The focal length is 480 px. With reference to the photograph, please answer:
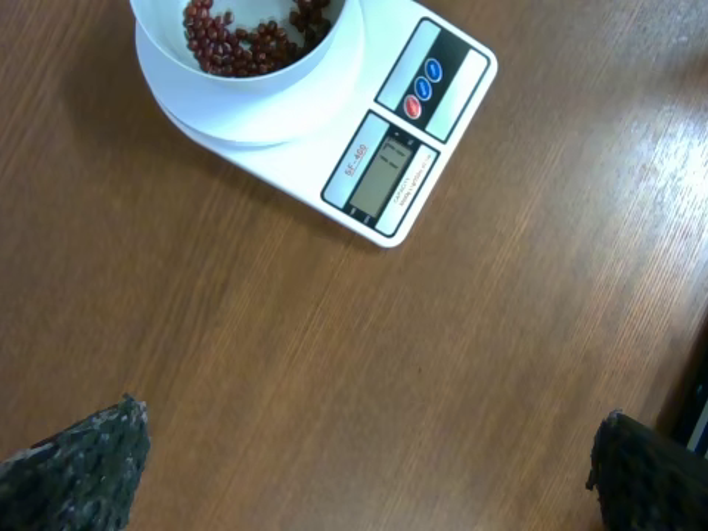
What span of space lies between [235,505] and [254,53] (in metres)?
0.294

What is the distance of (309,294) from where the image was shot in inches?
13.05

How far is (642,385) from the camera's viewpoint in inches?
12.64

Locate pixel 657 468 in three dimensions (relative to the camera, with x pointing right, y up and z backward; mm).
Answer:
(50, -34, -76)

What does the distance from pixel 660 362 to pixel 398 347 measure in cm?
18.3

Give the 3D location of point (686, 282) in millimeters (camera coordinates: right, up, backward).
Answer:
(235, -12, -324)

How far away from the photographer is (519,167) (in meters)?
0.331

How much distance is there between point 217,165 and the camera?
1.110 ft

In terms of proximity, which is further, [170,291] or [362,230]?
[170,291]

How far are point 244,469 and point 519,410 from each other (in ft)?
0.630

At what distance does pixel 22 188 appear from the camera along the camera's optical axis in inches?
13.49

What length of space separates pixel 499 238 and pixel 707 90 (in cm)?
18.7

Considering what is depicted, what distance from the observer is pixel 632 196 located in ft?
1.075

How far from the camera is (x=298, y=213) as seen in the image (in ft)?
1.098

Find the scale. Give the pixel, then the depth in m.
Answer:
[400,133], 0.316 m

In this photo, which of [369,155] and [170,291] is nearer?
[369,155]

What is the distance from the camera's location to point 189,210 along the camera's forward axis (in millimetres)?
337
